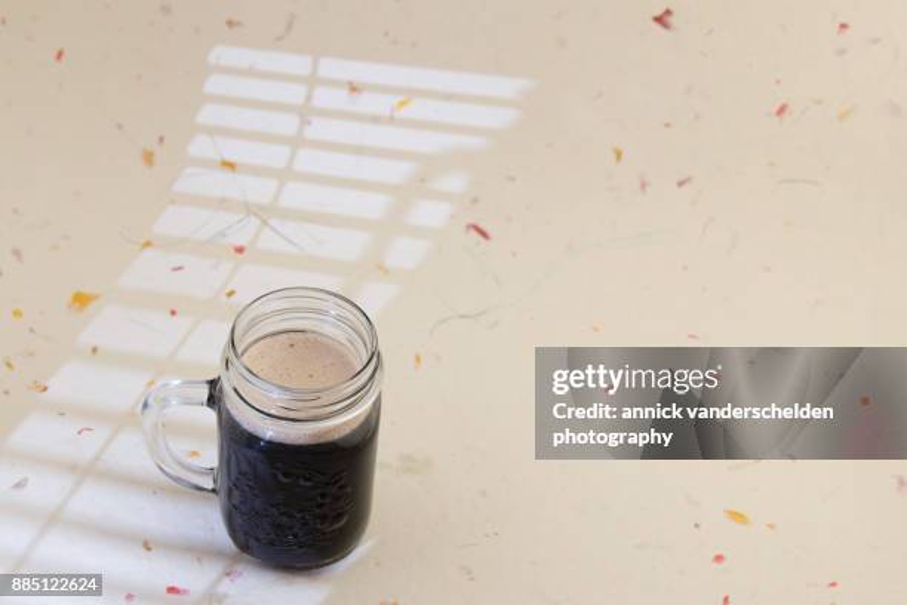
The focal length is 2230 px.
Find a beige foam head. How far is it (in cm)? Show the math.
Position in the image: (300, 374)
Edges: (228, 393), (374, 398)
Apparent size = √((374 - 228)² + (398 - 393)²) = 146 px
Real size ≈ 7.1 cm
Depth = focal length · real size / apparent size = 2230 · 7.1 / 146 = 108.4 cm
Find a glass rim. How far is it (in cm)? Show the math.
Position in the image: (310, 392)
Edges: (227, 352), (380, 362)
Apparent size = √((380 - 227)² + (362 - 352)²) = 153 px
Real size ≈ 7.3 cm
Depth = focal length · real size / apparent size = 2230 · 7.3 / 153 = 106.4 cm
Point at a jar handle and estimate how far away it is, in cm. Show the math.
Position in the image: (160, 439)
Edges: (172, 380), (184, 487)
Apparent size = √((184 - 172)² + (487 - 380)²) = 108 px
Real size ≈ 5.4 cm
Depth = focal length · real size / apparent size = 2230 · 5.4 / 108 = 111.5 cm
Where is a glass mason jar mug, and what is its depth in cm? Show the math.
Position in the image: (288, 427)
Edges: (273, 564), (300, 288)
Apparent size = √((300 - 273)² + (564 - 288)²) = 277 px
Real size ≈ 13.6 cm
Depth = focal length · real size / apparent size = 2230 · 13.6 / 277 = 109.5 cm
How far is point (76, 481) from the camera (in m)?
1.170
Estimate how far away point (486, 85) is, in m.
1.391
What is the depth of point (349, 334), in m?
1.102
